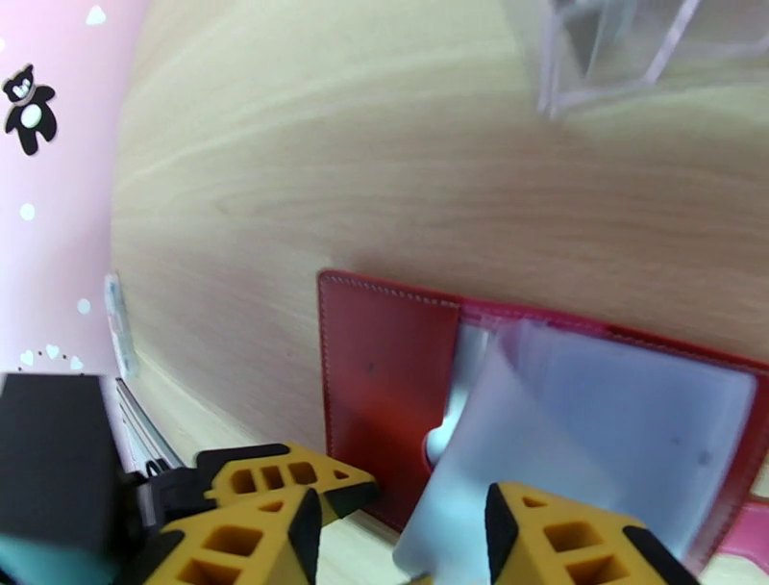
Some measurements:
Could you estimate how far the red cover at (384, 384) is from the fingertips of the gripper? 2.1 in
